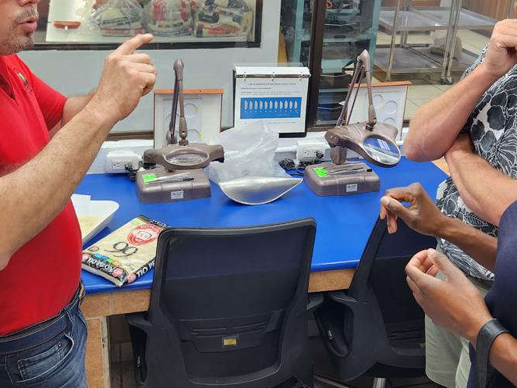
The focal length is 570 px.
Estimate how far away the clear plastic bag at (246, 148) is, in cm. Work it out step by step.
Edge pixels: (208, 172), (285, 172)
Real span ≈ 31.2 cm
Span in the image = 285 − 208 = 77 px
Depth = focal length × real span / span in the image = 570 × 31.2 / 77 = 231.0 cm
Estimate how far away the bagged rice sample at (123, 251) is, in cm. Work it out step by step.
Edge pixels: (88, 272), (164, 224)
Real span ≈ 27.9 cm
Span in the image = √((164 − 88)² + (272 − 224)²) = 90 px
Depth = focal length × real span / span in the image = 570 × 27.9 / 90 = 176.7 cm
